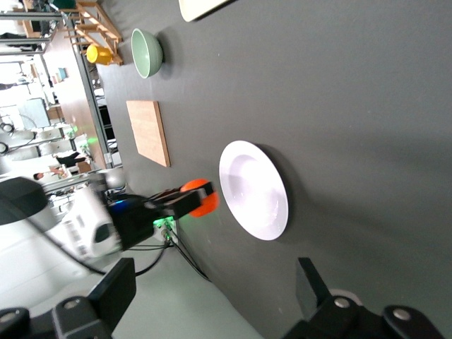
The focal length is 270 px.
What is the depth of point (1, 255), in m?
0.313
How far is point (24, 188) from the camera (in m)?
0.332
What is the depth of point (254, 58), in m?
0.498
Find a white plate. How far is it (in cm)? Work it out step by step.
Pixel: (253, 188)
Edges: (234, 141), (272, 238)
Apparent size = √((272 − 234)² + (238 − 141)²) = 104 px
Real size ≈ 21.6 cm
Distance from the camera = focal length × real size / apparent size = 270 × 21.6 / 104 = 56.1 cm
